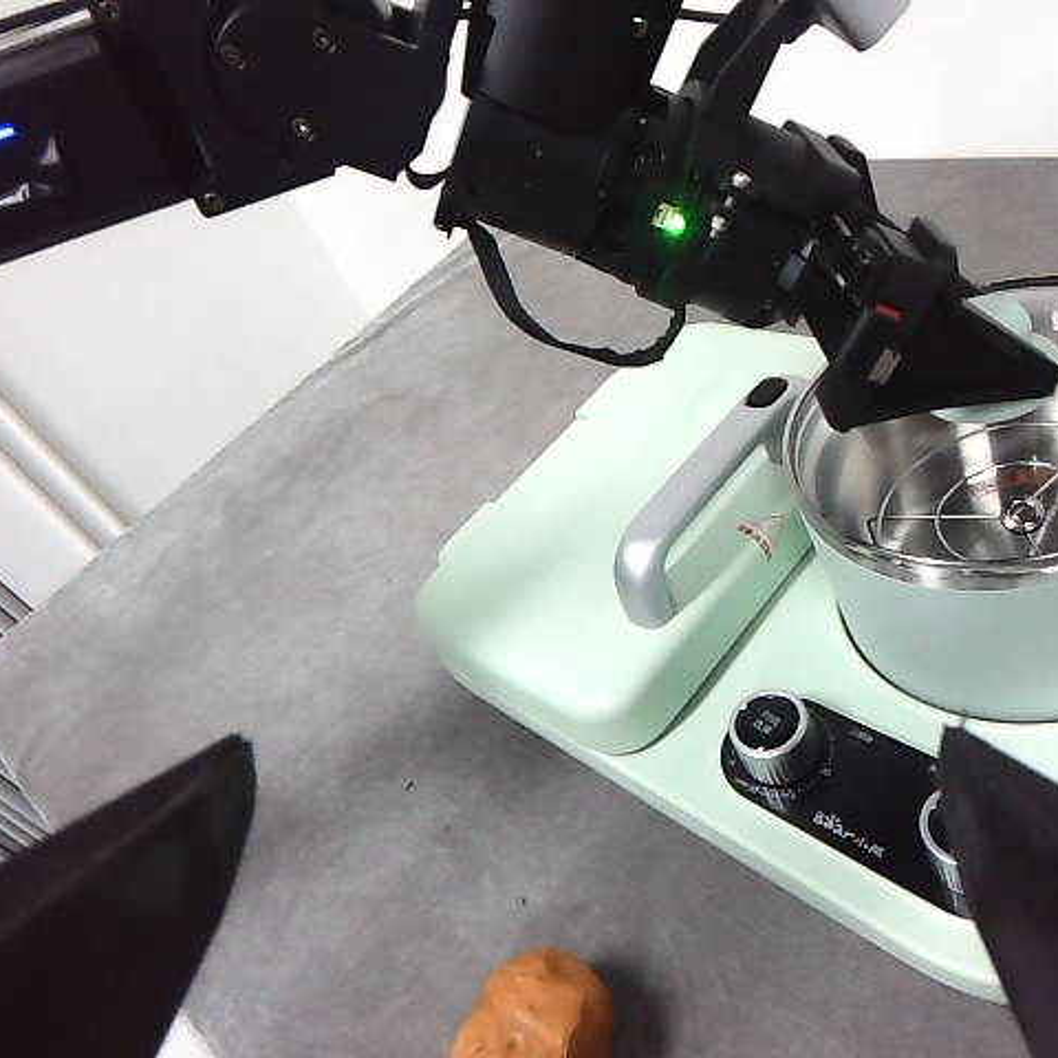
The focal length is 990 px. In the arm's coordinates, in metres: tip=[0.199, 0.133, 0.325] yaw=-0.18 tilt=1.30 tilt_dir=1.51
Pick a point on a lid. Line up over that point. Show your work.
Lid: at (1021, 508)
Going straight down, the gripper lands: below the picture
Gap right in the picture ≈ 0.097 m
Gap up in the picture ≈ 0.227 m
Picture right, in the arm's axes = (cos(yaw), sin(yaw)) = (cos(-0.18), sin(-0.18)) = (0.984, -0.179)
Picture up, in the arm's axes = (-sin(yaw), cos(yaw)) = (0.179, 0.984)
Move = gap right × picture right + gap up × picture up = 0.097 × (0.984, -0.179) + 0.227 × (0.179, 0.984) = (0.136, 0.206) m
Goal = tip + move = (0.199, 0.133) + (0.136, 0.206) = (0.335, 0.339) m
Length of the move = √(0.136² + 0.206²) = 0.247 m
Lined up before the move (within 0.02 m)? 0.247 ≥ 0.02, so no
